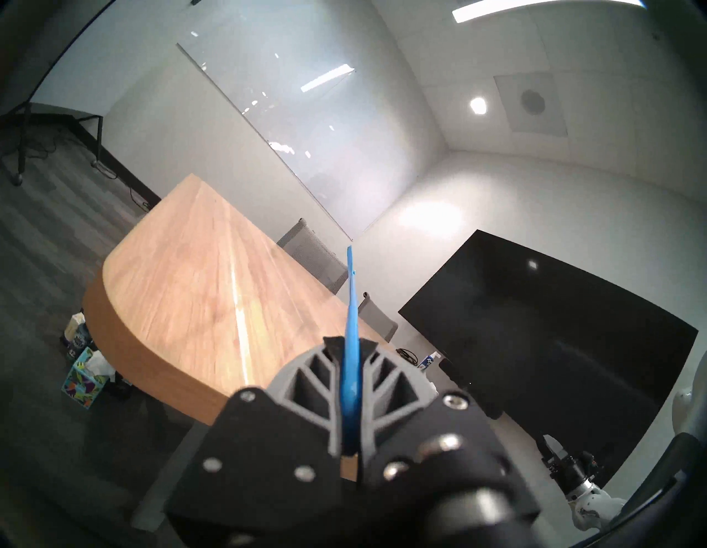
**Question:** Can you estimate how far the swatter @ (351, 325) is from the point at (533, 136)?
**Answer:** 9.9ft

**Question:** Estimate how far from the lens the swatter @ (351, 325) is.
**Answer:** 0.5ft

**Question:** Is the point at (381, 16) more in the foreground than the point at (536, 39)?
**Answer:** no

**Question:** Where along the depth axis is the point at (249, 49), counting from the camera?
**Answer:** 7.0ft

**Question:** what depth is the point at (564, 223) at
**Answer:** 6.0ft

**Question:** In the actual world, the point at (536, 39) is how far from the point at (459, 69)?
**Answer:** 3.0ft

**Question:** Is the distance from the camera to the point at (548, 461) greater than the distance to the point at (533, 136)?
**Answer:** no

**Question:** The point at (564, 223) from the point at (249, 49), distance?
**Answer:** 10.0ft

